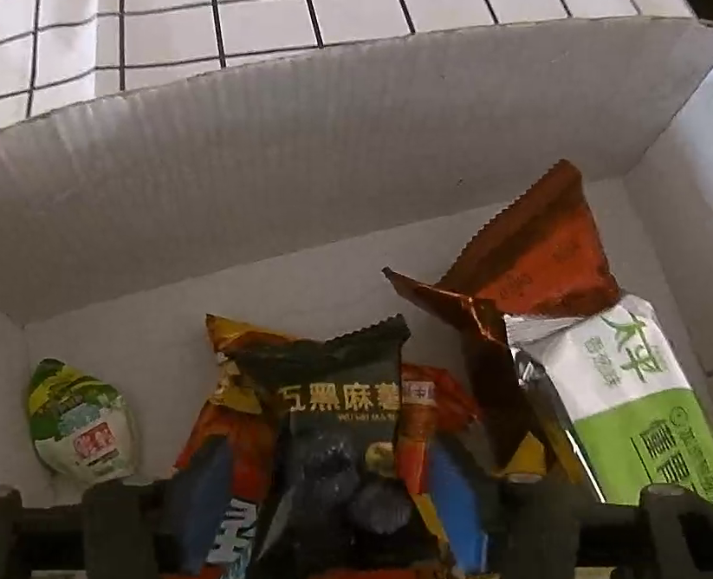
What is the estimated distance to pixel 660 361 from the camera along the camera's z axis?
0.584 feet

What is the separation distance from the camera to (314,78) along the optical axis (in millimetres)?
162

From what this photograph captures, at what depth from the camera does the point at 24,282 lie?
0.198 m

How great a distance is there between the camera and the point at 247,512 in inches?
7.59

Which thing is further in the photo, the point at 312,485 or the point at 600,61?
the point at 600,61

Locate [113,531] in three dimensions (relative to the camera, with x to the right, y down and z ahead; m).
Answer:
(-0.033, 0.033, 0.080)

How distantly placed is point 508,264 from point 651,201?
0.346ft

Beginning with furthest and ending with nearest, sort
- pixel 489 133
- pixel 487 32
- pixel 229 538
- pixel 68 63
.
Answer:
pixel 68 63 > pixel 489 133 > pixel 229 538 > pixel 487 32

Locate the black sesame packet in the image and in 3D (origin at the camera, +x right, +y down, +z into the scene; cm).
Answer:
(329, 454), at (-0.7, 4.3, 16.7)

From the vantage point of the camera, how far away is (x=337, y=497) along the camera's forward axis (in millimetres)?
167

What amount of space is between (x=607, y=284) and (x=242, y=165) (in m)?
0.122

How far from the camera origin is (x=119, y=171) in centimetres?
16.7

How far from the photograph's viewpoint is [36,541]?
3.22 inches

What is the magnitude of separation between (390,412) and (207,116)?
0.092 metres

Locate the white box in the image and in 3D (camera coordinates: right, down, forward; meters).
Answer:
[251, 133], at (-0.029, -0.043, 0.173)

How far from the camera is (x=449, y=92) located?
18.4 centimetres

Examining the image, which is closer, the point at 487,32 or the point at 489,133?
the point at 487,32

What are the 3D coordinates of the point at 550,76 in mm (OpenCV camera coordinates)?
(62, -67, 191)

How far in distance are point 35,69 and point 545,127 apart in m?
0.231
